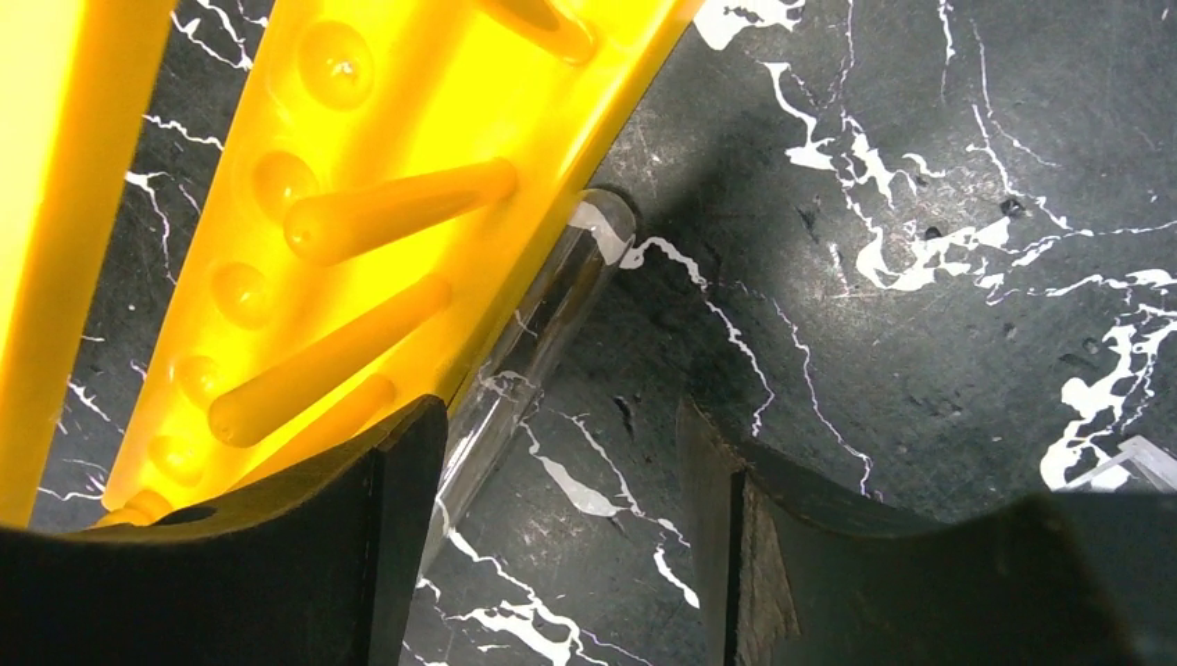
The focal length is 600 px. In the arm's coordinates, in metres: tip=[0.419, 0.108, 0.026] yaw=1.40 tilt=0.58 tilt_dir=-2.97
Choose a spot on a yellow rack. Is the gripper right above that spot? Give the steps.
Yellow rack: at (347, 208)
Spot straight below the gripper: (569, 389)
Offset right in the picture ≈ -0.007 m
Offset up in the picture ≈ 0.058 m
Picture right, in the arm's axes = (cos(yaw), sin(yaw)) = (cos(1.40), sin(1.40)) = (0.170, 0.985)
Picture up, in the arm's axes = (-sin(yaw), cos(yaw)) = (-0.985, 0.170)
Move = offset right × picture right + offset up × picture up = -0.007 × (0.170, 0.985) + 0.058 × (-0.985, 0.170) = (-0.058, 0.003) m
New position = tip + move = (0.419, 0.108) + (-0.058, 0.003) = (0.361, 0.111) m
Distance to move = √((-0.058)² + 0.003²) = 0.058 m
Lined up (within 0.02 m)? 0.058 ≥ 0.02, so no
